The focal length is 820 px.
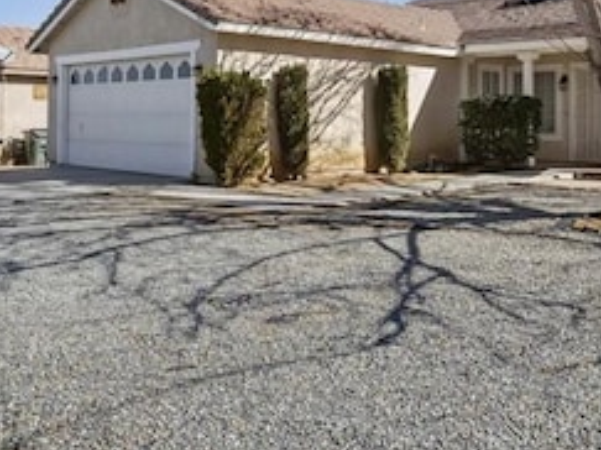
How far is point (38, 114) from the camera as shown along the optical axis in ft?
86.8

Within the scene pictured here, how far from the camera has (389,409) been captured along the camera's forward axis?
4337mm

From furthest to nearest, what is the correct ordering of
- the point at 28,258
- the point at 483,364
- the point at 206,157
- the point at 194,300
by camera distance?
the point at 206,157 → the point at 28,258 → the point at 194,300 → the point at 483,364

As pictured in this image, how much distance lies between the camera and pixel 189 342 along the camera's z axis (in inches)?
220

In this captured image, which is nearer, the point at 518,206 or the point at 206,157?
the point at 518,206

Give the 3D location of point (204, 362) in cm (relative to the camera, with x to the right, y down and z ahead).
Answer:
(-56, 80, 519)

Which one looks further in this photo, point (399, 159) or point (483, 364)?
point (399, 159)

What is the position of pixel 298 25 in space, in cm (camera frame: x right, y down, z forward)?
(-4, -386, 1567)

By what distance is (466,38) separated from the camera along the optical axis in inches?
734

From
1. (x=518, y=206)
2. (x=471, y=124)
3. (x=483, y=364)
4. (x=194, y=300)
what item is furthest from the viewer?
(x=471, y=124)

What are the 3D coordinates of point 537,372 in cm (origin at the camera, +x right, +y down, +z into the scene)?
(139, 85, 482)

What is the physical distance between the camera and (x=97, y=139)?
1853 cm

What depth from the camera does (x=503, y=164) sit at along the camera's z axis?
17.6 metres

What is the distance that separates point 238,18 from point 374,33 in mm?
3596

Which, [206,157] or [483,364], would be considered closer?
[483,364]

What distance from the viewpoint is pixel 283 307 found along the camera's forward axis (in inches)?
251

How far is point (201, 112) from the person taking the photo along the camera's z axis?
1465cm

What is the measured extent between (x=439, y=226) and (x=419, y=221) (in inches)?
18.3

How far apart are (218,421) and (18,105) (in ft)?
77.8

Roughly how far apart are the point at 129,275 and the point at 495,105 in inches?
461

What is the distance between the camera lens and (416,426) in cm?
411

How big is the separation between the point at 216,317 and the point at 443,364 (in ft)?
6.11

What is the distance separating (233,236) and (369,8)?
12.1m
